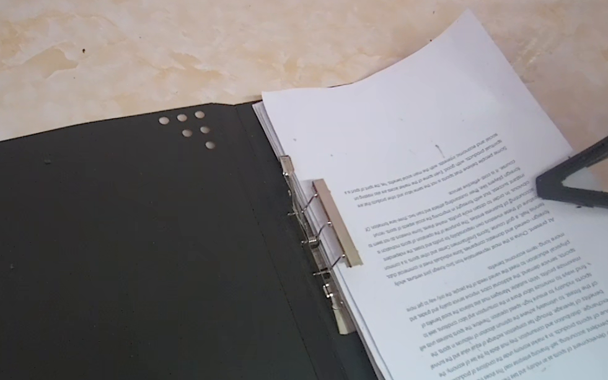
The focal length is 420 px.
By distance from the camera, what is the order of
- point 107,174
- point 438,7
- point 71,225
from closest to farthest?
point 71,225
point 107,174
point 438,7

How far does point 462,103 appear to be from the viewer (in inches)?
17.32

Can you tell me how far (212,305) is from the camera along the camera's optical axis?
0.265 meters

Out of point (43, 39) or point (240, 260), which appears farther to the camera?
point (43, 39)

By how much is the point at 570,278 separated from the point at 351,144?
20.1cm

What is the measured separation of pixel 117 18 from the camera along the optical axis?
0.388m

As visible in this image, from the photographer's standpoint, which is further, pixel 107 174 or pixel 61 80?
pixel 61 80

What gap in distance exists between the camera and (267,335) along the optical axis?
0.266 meters

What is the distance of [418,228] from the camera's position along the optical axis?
347 mm

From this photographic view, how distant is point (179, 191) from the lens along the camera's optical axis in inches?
11.94

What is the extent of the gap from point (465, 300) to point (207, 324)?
0.633ft

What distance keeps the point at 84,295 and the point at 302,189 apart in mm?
175

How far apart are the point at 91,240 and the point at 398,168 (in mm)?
252

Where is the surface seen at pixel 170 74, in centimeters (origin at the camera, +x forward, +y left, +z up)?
(37.0, 11.9, 9.3)

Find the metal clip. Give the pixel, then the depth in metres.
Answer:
(336, 226), 0.301 metres

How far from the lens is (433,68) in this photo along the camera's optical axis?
1.517 feet

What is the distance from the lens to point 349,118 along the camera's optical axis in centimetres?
39.0

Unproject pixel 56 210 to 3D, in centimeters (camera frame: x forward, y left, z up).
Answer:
(27.0, 17.3, -1.3)
